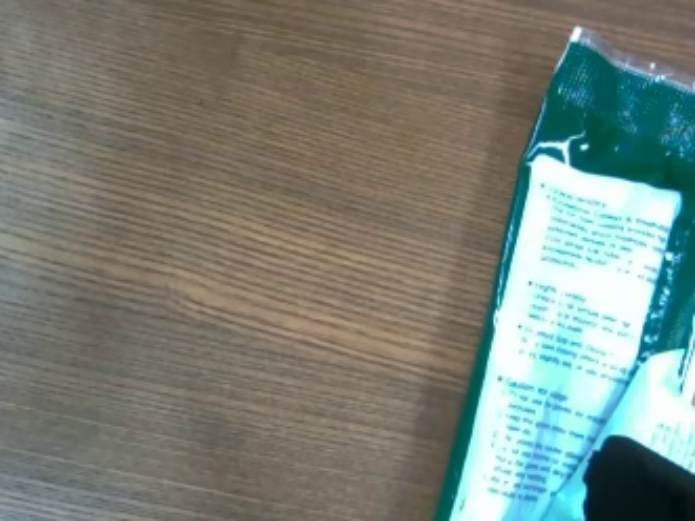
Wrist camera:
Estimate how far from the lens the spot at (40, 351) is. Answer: ~0.223 m.
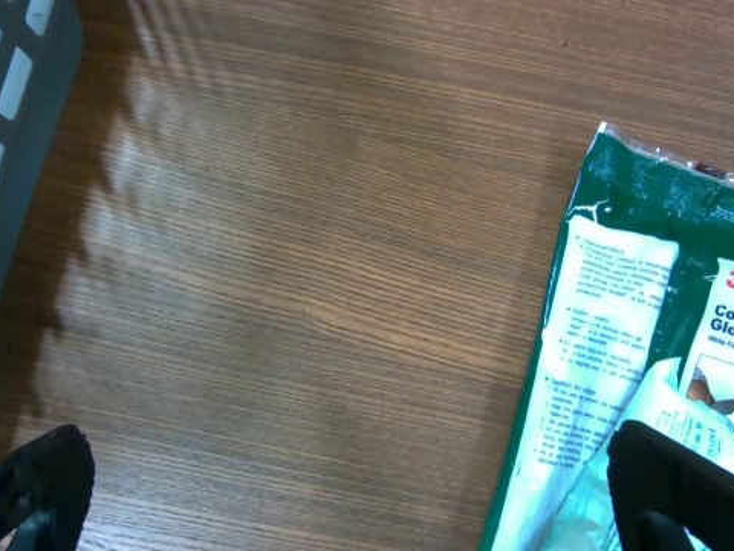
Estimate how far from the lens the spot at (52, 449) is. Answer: ~0.079 m.
